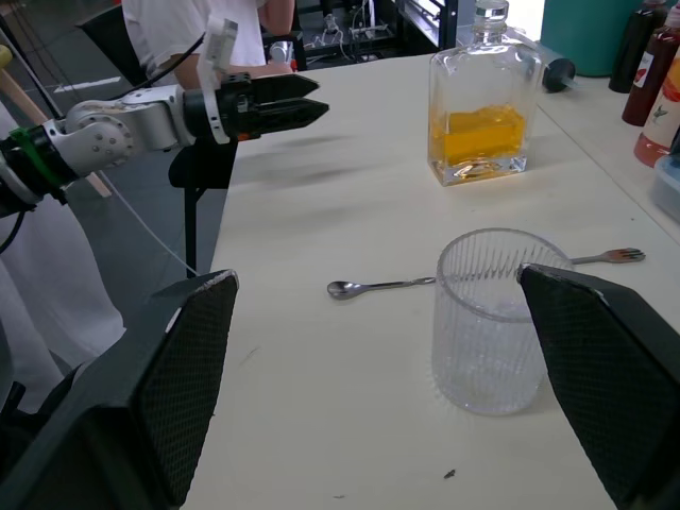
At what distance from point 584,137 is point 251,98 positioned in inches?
14.64

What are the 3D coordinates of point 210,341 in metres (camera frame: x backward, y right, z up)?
(-0.083, -0.025, -0.018)

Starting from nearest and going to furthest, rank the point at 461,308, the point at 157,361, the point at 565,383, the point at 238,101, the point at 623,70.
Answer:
the point at 157,361 < the point at 565,383 < the point at 461,308 < the point at 238,101 < the point at 623,70

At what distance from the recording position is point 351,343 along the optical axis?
0.988 ft

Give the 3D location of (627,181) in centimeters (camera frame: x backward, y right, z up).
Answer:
(-40.7, 28.4, 6.9)

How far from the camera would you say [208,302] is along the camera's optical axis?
0.258 feet

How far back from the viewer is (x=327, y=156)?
496 millimetres

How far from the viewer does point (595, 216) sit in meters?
0.38

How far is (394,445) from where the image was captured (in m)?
0.25

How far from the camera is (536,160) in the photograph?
450 millimetres

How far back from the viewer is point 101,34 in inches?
40.90

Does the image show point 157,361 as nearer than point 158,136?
Yes

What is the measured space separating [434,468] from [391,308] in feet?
0.38

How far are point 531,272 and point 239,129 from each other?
367 mm

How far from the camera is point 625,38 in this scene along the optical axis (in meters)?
0.51

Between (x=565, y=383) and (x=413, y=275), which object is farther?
(x=413, y=275)

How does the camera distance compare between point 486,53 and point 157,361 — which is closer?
point 157,361

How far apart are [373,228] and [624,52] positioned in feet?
1.37

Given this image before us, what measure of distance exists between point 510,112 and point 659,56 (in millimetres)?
189

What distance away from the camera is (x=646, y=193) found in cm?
39.0

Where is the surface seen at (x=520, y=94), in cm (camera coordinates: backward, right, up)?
(-38.7, 16.9, 14.7)

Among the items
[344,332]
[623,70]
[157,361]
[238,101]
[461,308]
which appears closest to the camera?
[157,361]

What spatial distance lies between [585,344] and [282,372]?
0.779 ft
